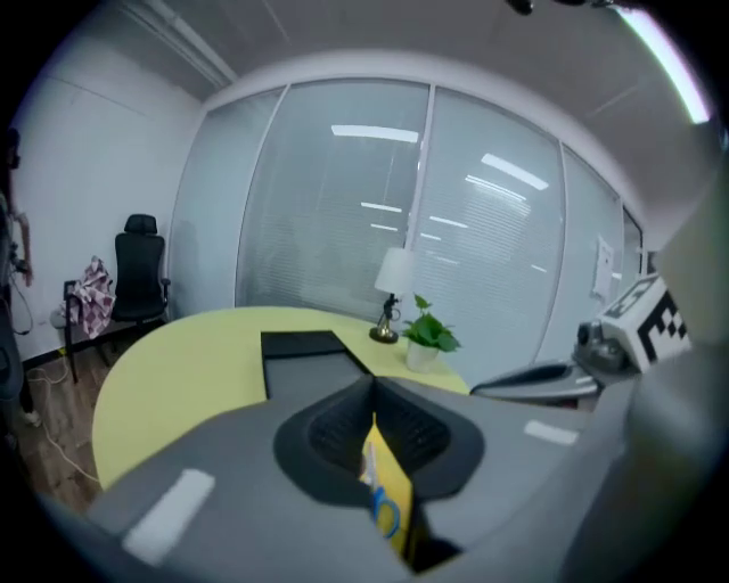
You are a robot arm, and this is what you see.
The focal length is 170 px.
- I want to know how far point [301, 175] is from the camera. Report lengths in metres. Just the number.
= 0.898
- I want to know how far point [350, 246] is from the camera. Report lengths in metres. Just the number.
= 0.930
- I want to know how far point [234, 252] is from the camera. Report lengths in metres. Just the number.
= 1.001
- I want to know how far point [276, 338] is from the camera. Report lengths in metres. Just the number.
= 0.378
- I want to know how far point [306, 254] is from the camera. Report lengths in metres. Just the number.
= 0.959
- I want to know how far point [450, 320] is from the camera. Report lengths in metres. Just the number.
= 0.919
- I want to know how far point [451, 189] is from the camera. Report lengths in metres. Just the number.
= 0.827
